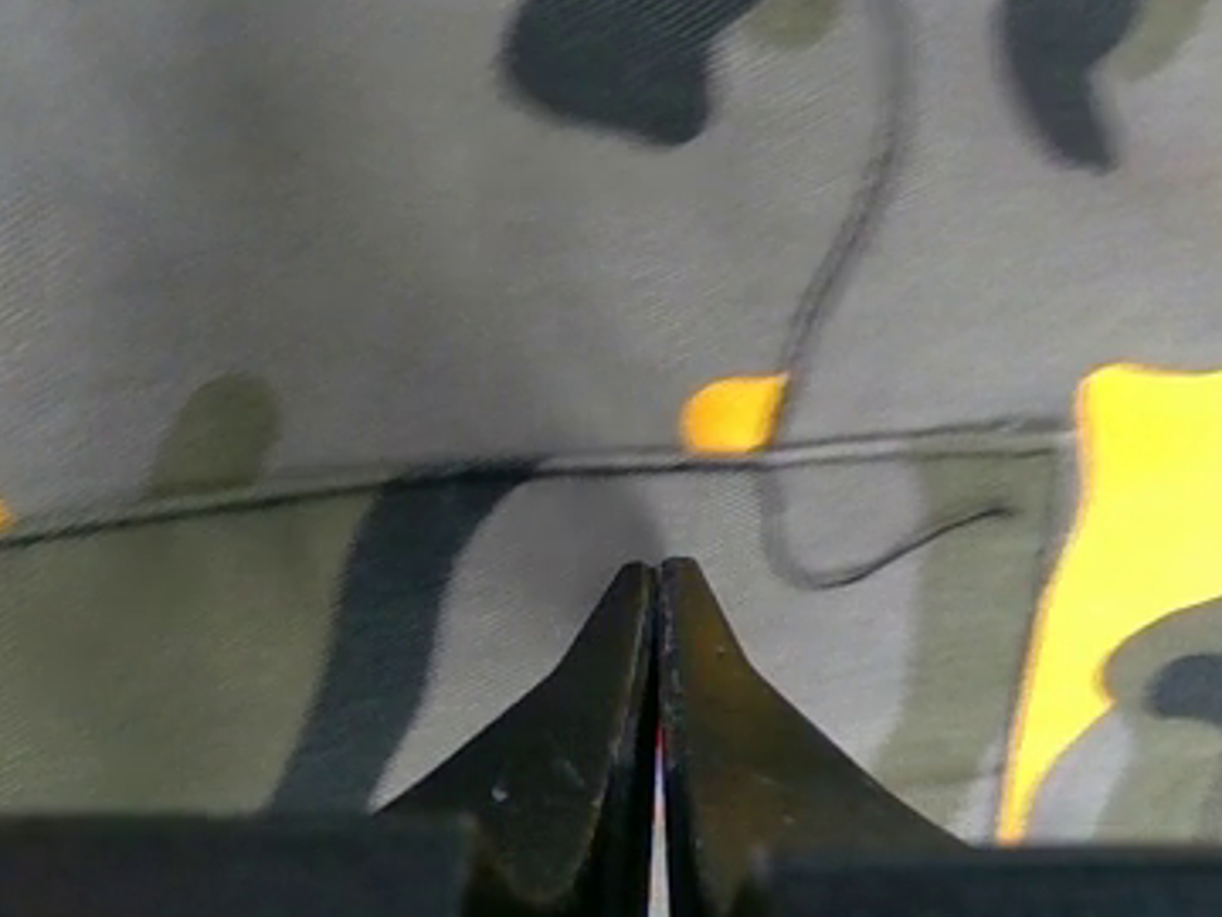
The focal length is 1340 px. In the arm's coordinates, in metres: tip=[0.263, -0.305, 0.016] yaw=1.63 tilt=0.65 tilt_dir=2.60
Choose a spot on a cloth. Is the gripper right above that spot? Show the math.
Cloth: at (235, 45)
Where the gripper would land: (552, 489)
Error right in the image: about -0.034 m
Error up in the image: about 0.058 m
Image right, in the arm's axes = (cos(yaw), sin(yaw)) = (cos(1.63), sin(1.63)) = (-0.059, 0.998)
Image up, in the arm's axes = (-sin(yaw), cos(yaw)) = (-0.998, -0.059)
Move = error right * image right + error up * image up = -0.034 * (-0.059, 0.998) + 0.058 * (-0.998, -0.059) = (-0.056, -0.037) m
Target = tip + move = (0.263, -0.305) + (-0.056, -0.037) = (0.207, -0.342) m
Length of the move = sqrt((-0.056)^2 + (-0.037)^2) = 0.067 m
Lined up (within 0.02 m)? 0.067 >= 0.02, so no
